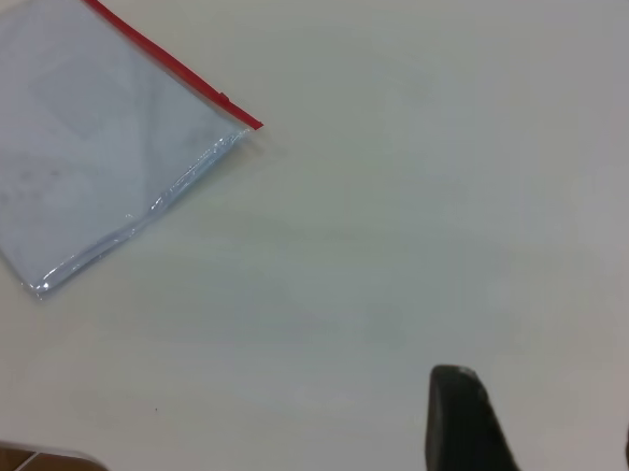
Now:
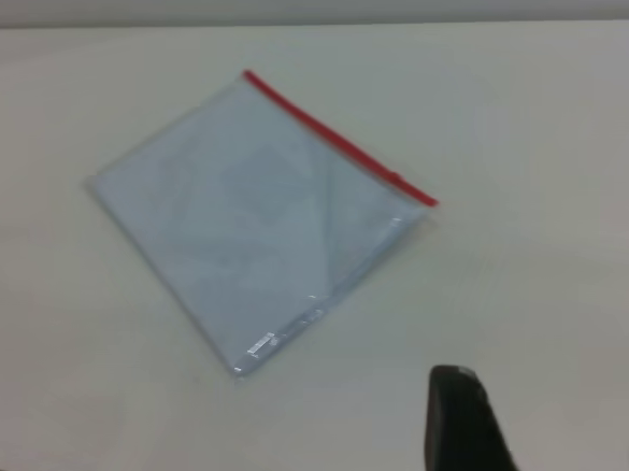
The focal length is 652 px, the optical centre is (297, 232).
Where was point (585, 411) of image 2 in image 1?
[384, 324]
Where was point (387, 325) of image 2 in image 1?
[204, 244]
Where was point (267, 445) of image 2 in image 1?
[67, 365]
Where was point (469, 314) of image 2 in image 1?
[285, 235]
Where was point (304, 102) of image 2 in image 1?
[129, 15]
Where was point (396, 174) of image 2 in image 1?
[222, 96]
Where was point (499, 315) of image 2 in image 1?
[313, 236]
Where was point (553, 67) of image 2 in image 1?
[378, 6]
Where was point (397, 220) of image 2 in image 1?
[220, 142]
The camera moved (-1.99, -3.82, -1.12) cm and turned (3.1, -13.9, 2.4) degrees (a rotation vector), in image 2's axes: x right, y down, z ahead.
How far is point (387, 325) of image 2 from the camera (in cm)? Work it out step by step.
Same point in image 1: (204, 244)
Lens distortion: small
With the camera's turn undone = (204, 244) rotated by (-3.1, 13.9, -2.4) degrees = (364, 280)
Parallax in y = 280 - 325 = -45 px
Pixels from centre = 280 - 232 = 48 px
Depth = (focal length * move down - pixels from centre * move ahead) / parallax = (652 * (-3.82) - 48 * (-1.12)) / (-45) = (-2490.64 - (-53.76)) / (-45) = -2436.88 / (-45) = 54.2 cm
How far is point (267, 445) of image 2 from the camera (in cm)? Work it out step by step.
Same point in image 1: (67, 365)
Lens distortion: small
With the camera's turn undone = (67, 365) rotated by (-3.1, 13.9, -2.4) degrees = (238, 400)
Parallax in y = 400 - 445 = -45 px
Pixels from centre = 400 - 232 = 168 px
Depth = (focal length * move down - pixels from centre * move ahead) / parallax = (652 * (-3.82) - 168 * (-1.12)) / (-45) = (-2490.64 - (-188.16)) / (-45) = -2302.48 / (-45) = 51.2 cm
